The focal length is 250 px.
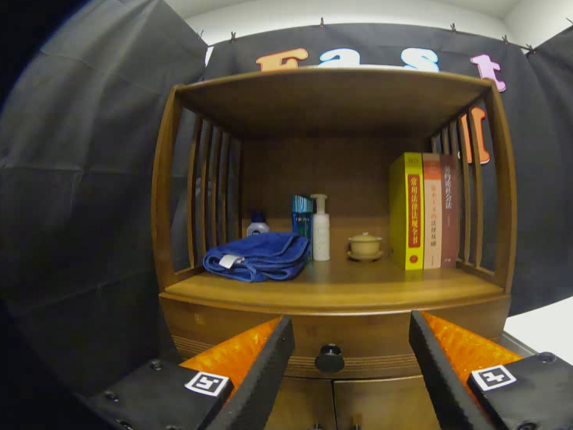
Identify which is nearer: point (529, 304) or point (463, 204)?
point (463, 204)

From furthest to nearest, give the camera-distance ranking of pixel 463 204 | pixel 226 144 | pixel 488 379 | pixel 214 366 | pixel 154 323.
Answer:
1. pixel 154 323
2. pixel 226 144
3. pixel 463 204
4. pixel 214 366
5. pixel 488 379

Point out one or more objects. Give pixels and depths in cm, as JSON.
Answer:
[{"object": "small bottle", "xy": [257, 225], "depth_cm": 67.8}, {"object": "small lidded cup", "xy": [365, 244], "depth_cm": 57.8}, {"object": "white pump bottle", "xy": [321, 228], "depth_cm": 63.7}, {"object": "wooden cabinet", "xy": [335, 299], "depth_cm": 34.4}, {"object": "round dark knob", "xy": [330, 358], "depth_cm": 27.4}, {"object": "folded blue towel", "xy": [257, 256], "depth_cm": 47.0}]

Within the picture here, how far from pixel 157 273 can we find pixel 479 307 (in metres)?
0.512

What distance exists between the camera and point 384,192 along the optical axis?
650 millimetres

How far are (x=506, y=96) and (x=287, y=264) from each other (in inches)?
51.18

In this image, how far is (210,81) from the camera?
38.7 centimetres

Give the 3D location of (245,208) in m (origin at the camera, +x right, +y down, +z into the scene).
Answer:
(-0.121, -0.023, 0.734)

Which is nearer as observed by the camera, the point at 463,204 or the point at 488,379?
the point at 488,379

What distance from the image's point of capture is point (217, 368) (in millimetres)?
86

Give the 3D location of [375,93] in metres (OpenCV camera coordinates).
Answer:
(0.151, -0.264, 0.405)

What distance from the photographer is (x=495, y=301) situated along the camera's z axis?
25.3 centimetres

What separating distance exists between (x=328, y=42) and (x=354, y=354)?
4.411 feet

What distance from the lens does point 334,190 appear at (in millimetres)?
680

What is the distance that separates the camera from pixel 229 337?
343 mm

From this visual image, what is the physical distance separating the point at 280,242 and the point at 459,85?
48.8cm

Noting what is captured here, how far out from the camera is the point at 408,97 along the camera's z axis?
40.2cm

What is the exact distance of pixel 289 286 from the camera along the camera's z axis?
1.374 feet
